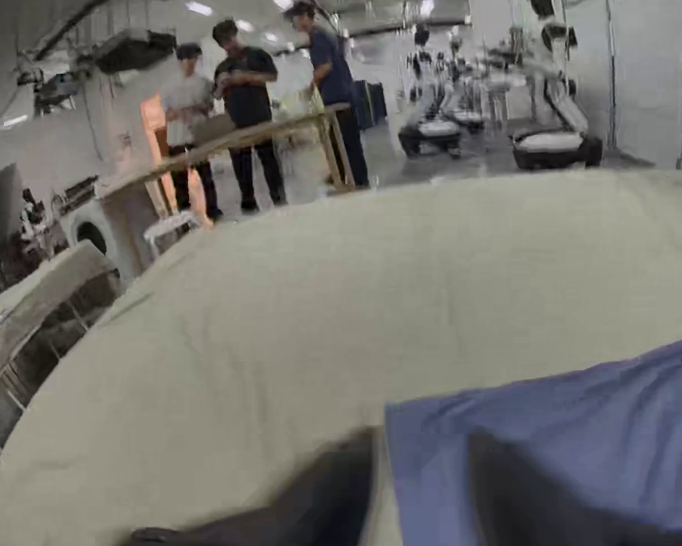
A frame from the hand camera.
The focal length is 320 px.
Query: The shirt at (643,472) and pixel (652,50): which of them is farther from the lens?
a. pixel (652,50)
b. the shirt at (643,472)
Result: a.
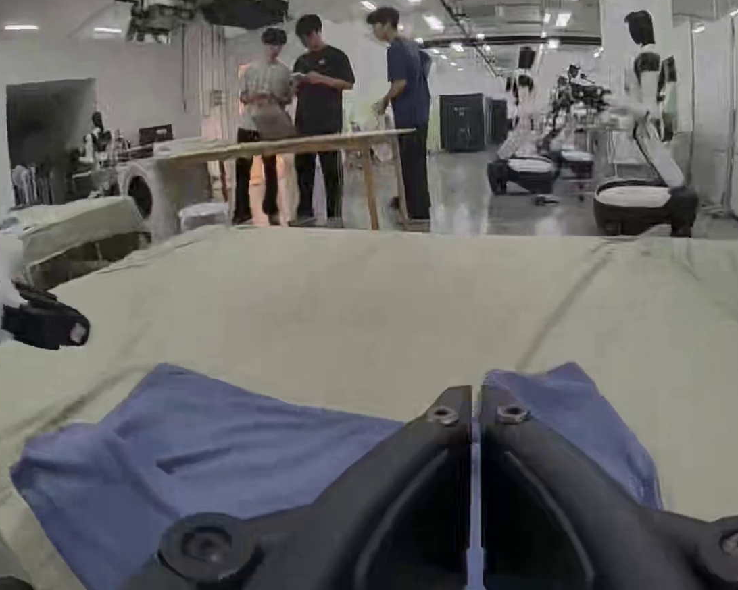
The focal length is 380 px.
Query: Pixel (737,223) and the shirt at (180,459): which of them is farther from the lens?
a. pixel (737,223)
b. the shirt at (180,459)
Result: a.
